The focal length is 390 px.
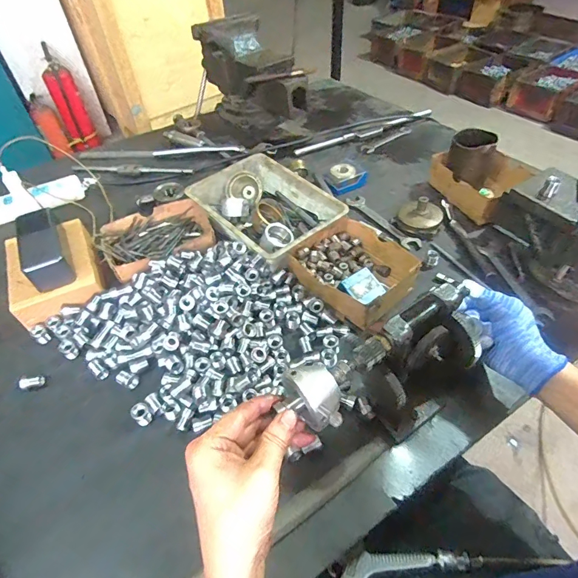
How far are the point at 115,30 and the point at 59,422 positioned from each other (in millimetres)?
1844

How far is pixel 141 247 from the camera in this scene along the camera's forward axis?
66.0 centimetres

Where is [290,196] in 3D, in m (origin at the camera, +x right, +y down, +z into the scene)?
(0.003, -0.172, 0.733)

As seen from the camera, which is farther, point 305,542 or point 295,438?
point 305,542

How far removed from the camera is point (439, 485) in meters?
0.517

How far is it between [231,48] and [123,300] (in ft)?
2.283

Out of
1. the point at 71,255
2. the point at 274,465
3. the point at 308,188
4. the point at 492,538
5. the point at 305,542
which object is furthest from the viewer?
the point at 308,188

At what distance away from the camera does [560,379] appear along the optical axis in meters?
0.414

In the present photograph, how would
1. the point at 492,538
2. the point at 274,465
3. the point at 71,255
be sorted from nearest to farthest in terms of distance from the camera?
1. the point at 274,465
2. the point at 492,538
3. the point at 71,255

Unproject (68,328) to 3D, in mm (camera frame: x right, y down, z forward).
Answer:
(-318, 57, 570)

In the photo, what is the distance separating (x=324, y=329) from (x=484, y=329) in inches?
7.82

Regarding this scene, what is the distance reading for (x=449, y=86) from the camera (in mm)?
2497

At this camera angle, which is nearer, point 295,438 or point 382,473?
point 295,438

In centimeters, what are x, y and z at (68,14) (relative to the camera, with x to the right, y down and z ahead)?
(-99.9, -124.4, 179.2)

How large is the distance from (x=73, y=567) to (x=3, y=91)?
217.5 cm

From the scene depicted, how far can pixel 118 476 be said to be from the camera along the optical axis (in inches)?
17.97

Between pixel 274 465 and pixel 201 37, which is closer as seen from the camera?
pixel 274 465

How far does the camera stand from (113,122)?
2.312m

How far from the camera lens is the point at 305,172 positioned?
0.804 metres

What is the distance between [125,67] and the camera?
1.846m

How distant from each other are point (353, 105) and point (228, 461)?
1.042 m

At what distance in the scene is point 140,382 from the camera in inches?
20.25

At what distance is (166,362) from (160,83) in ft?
6.209
